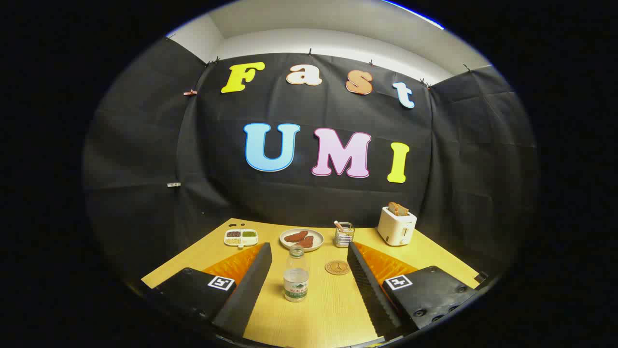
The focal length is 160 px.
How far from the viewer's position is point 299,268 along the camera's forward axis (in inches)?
11.22

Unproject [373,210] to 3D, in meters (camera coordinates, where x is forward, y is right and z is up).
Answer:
(0.967, 0.393, -0.229)

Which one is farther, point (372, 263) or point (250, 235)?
point (250, 235)

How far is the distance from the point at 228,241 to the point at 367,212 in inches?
32.11

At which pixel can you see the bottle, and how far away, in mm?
(296,274), 280 mm

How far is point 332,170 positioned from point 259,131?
1.624 feet

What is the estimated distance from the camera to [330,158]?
2.951 feet

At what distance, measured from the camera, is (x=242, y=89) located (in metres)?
0.788

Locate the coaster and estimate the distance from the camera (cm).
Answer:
[337,267], 47.8 cm

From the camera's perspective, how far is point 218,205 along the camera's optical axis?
826 mm

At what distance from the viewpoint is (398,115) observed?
97.5 centimetres

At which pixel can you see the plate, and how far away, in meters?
(285,241), 0.651 meters

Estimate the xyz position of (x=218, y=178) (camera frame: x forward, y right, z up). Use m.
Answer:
(0.813, -0.561, 0.012)

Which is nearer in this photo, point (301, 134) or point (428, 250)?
point (428, 250)

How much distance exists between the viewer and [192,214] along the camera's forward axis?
0.791m

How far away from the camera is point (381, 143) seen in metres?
0.958

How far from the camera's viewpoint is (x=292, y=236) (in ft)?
2.264

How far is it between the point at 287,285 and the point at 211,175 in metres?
0.824

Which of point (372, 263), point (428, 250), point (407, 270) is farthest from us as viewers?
point (428, 250)

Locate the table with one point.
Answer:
(318,309)

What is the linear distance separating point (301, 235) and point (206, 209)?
0.629 meters

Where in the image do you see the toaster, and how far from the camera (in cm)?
(397, 226), 61.8 cm
